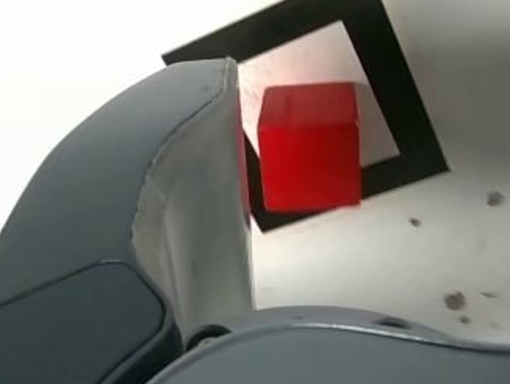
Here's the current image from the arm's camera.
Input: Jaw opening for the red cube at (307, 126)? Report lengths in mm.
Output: It's about 39 millimetres across.
